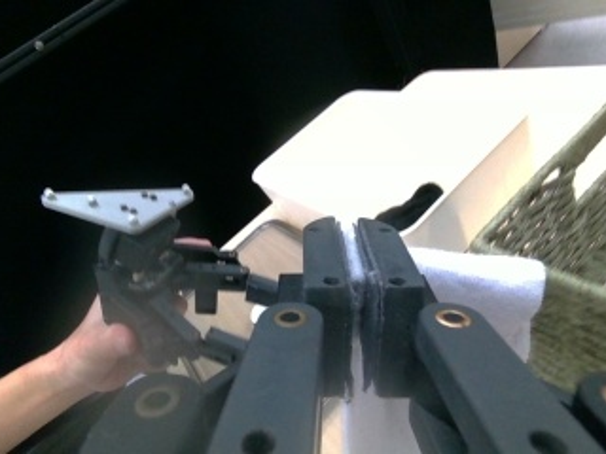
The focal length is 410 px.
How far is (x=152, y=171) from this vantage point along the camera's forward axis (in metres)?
1.295

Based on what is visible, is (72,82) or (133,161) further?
(133,161)

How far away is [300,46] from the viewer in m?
1.425

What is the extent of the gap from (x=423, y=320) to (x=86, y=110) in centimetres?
129.4

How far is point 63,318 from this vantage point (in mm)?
1283

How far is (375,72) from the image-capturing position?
1.611m

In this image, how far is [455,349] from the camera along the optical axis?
6.2cm

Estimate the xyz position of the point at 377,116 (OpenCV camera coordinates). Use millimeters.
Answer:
(103, -153, 565)

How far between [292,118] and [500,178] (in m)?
1.204

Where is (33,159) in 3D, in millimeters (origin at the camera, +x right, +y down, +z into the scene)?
(-734, -183, 1123)

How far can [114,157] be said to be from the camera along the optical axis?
4.018 ft

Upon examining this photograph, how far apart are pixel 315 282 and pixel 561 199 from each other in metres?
0.233

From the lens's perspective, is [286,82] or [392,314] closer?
[392,314]

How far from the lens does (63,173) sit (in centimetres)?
116.9

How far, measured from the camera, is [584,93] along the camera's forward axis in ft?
1.489

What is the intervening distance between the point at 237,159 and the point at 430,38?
81.1 cm

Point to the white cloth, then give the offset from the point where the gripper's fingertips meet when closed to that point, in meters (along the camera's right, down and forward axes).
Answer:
(487, 284), offset (0.036, 0.009, -0.008)

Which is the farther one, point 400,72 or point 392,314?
point 400,72
